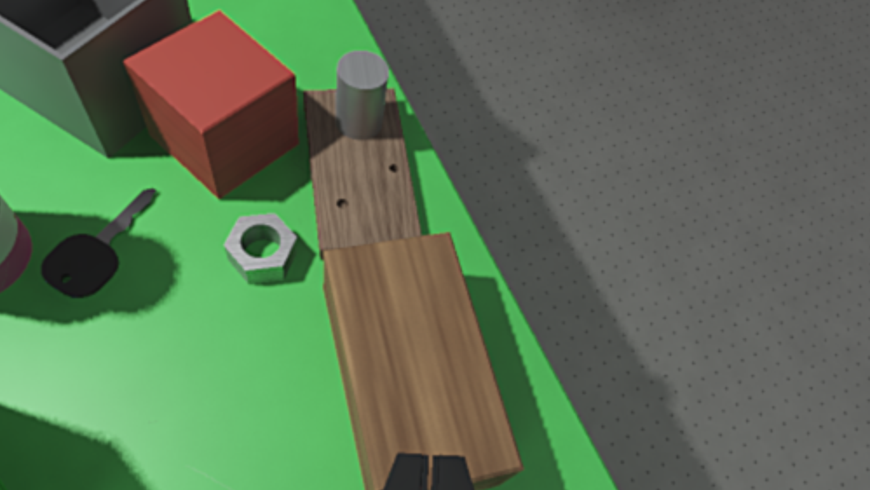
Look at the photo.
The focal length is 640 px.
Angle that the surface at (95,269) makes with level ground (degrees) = 0
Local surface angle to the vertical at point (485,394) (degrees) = 90
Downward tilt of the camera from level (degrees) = 59
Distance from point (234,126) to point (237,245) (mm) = 48
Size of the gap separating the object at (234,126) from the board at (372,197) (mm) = 4
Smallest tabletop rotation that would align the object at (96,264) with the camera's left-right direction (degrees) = 61
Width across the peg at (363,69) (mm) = 23
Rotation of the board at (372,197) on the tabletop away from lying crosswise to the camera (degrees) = 80
